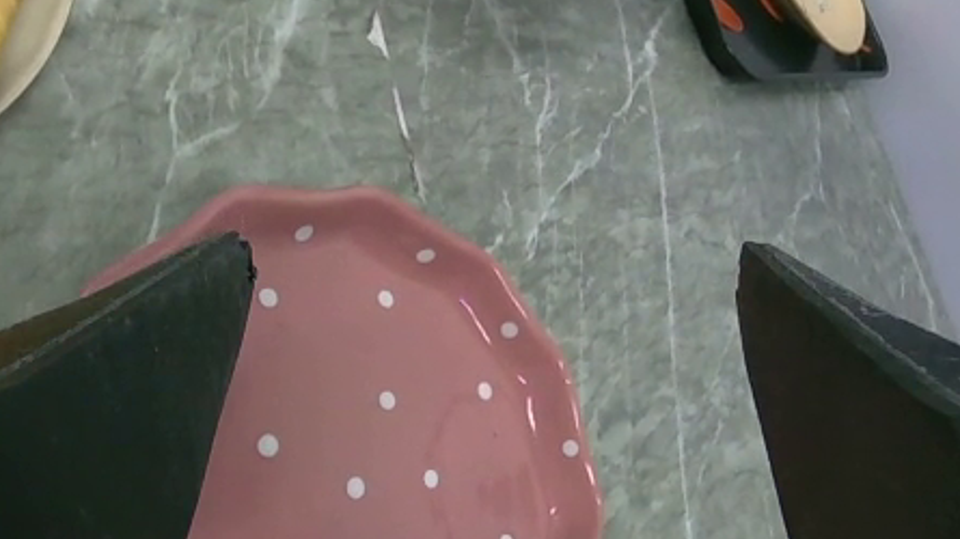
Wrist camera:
Looking at this frame, should the TCP go left to align with the speckled pink plate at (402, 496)?
(1) Yes
(2) No
Answer: (1) Yes
Work out how far the speckled pink plate is from the camera's viewpoint.
(1) 56.8 centimetres
(2) 26.6 centimetres
Answer: (2) 26.6 centimetres
